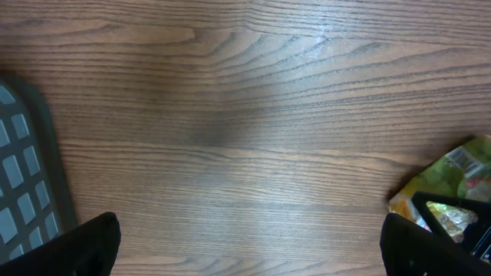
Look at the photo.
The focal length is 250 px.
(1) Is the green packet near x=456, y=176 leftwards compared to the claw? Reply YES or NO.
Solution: NO.
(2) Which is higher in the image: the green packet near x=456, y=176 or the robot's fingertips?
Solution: The green packet near x=456, y=176.
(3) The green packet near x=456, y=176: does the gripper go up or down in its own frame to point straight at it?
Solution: Down.
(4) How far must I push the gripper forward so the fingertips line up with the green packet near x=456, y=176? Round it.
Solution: 15 centimetres.
